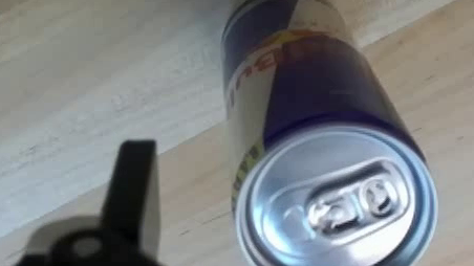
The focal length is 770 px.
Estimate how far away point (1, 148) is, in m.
0.327
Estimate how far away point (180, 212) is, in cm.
33.9
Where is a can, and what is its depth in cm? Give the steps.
Pixel: (335, 204)
Edges: (232, 147), (410, 135)
Size in pixels = √((410 − 232)² + (147 − 135)²) = 178 px
Physical size ≈ 4.4 cm
Depth = focal length × physical size / size in pixels = 770 × 4.4 / 178 = 19.0 cm
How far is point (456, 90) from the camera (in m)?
0.320
